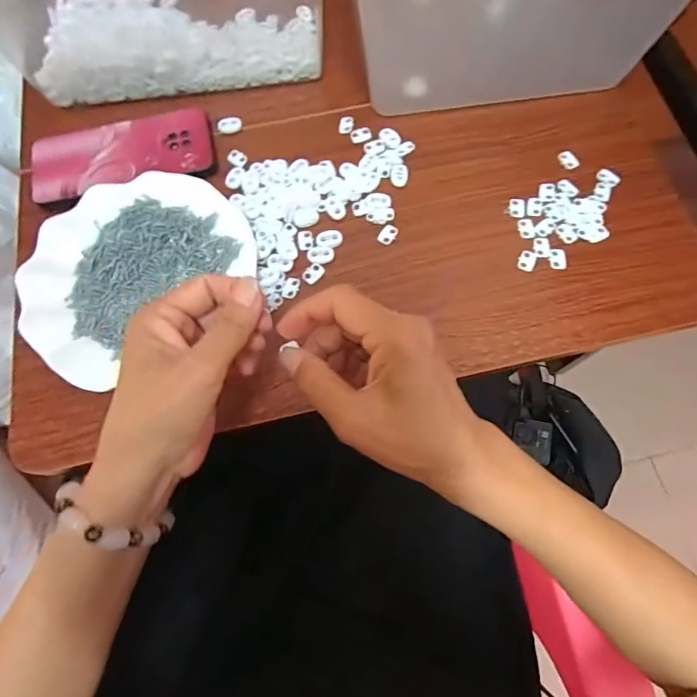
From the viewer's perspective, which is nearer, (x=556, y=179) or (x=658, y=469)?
(x=556, y=179)

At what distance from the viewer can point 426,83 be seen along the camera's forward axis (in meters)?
0.43

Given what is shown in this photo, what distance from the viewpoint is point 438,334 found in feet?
1.18

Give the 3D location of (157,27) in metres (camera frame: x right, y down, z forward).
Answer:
(-0.184, -0.311, 0.430)

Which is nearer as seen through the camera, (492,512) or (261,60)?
(492,512)

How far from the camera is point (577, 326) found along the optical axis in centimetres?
35.6

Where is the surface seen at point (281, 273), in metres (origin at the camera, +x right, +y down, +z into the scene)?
(-0.056, -0.063, 0.375)

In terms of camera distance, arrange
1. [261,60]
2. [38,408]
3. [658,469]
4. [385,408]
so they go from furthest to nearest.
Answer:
1. [658,469]
2. [261,60]
3. [38,408]
4. [385,408]

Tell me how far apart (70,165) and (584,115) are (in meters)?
0.48

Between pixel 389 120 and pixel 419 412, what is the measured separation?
1.056 ft

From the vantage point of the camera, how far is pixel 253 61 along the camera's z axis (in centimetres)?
42.8

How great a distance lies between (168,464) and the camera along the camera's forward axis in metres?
0.23

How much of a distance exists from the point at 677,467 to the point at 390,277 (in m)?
0.75

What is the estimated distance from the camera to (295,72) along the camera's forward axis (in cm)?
43.9

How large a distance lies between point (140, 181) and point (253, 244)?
4.61 inches

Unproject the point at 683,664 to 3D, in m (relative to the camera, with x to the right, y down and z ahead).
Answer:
(0.180, 0.169, 0.236)

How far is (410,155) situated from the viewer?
1.350 ft

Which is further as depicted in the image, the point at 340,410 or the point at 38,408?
the point at 38,408

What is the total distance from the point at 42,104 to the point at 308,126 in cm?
27.2

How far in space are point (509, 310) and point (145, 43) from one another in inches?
16.23

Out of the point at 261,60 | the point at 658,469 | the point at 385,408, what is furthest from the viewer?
the point at 658,469

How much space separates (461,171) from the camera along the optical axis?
402mm

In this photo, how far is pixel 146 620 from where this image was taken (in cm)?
43.4
